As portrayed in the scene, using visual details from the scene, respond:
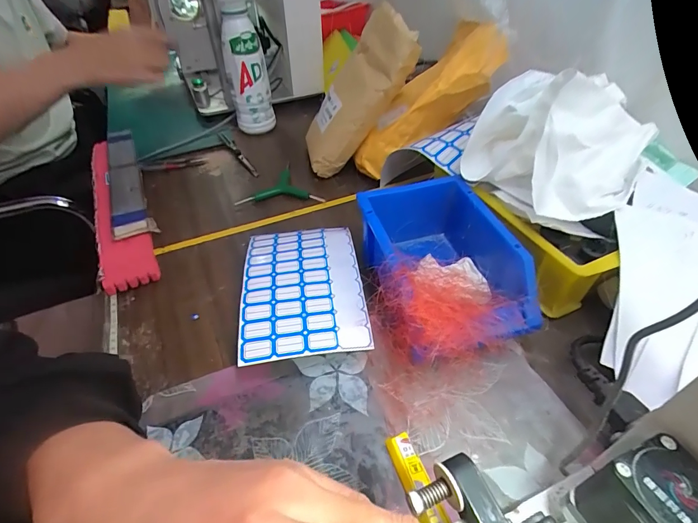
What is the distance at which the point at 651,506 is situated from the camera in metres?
0.172

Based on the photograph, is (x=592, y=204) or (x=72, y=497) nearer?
(x=72, y=497)

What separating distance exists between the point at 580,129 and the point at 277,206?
36.1cm

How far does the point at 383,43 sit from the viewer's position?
1.614 ft

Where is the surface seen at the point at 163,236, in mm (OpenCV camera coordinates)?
(-278, -37, 573)

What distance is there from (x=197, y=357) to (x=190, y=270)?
126 millimetres

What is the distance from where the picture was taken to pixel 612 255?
13.39 inches

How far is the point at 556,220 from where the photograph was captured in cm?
35.4

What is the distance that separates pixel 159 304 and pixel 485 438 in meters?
0.346

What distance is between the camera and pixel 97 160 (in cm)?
60.8

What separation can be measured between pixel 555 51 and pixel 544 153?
199 millimetres

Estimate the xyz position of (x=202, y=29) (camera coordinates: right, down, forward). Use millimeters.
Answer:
(-245, -387, 637)

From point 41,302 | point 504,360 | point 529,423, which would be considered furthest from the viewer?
point 41,302

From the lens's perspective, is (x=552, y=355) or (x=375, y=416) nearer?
(x=375, y=416)

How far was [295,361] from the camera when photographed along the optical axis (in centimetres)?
34.8

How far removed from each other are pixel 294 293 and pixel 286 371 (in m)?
0.076

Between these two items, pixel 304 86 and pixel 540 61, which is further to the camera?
pixel 304 86

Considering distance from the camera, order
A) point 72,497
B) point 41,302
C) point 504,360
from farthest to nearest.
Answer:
point 41,302
point 504,360
point 72,497

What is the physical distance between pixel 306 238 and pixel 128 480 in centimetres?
32.2

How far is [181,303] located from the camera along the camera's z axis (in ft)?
1.364

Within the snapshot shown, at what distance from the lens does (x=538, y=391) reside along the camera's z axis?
328 millimetres

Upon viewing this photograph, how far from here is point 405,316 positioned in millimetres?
307

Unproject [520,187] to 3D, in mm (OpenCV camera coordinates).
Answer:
(189, -81, 420)
